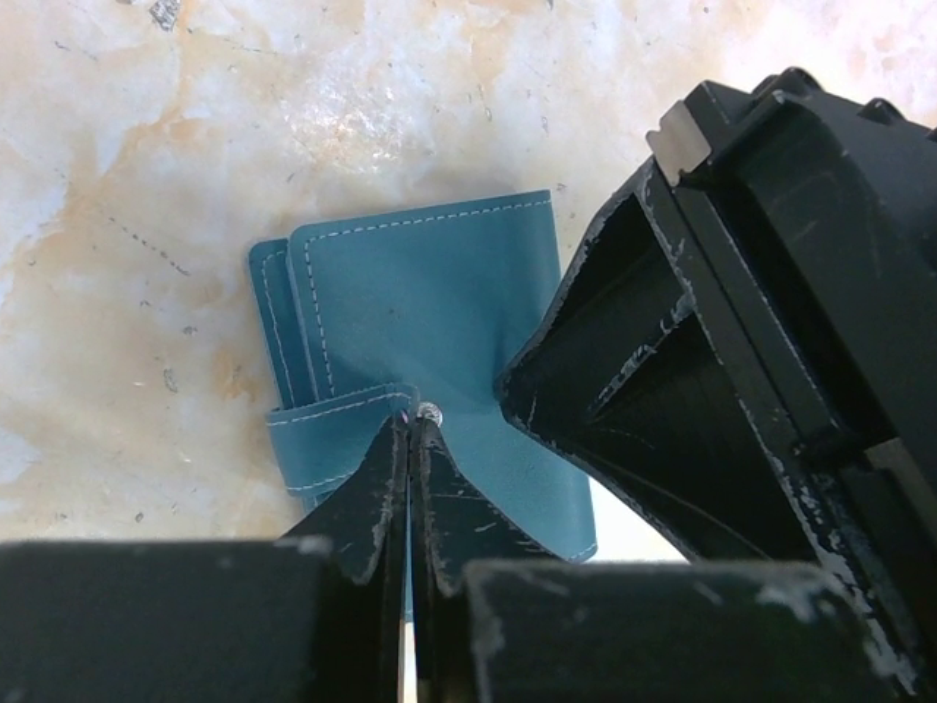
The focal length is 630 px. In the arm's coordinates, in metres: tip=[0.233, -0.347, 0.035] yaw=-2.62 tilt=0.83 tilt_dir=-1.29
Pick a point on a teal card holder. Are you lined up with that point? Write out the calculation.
Teal card holder: pixel (423, 315)
Spot straight below the gripper: (387, 416)
Gap right in the image ~ 0.007 m
Gap up in the image ~ 0.027 m
Image right, in the arm's axes = (cos(yaw), sin(yaw)) = (cos(-2.62), sin(-2.62)) = (-0.867, -0.498)
Image up, in the arm's axes = (-sin(yaw), cos(yaw)) = (0.498, -0.867)
Move = gap right * image right + gap up * image up = 0.007 * (-0.867, -0.498) + 0.027 * (0.498, -0.867) = (0.007, -0.027) m
Goal = tip + move = (0.233, -0.347) + (0.007, -0.027) = (0.240, -0.374) m
Distance to move = sqrt(0.007**2 + (-0.027)**2) = 0.028 m
Lined up (within 0.02 m)? 0.028 >= 0.02, so no
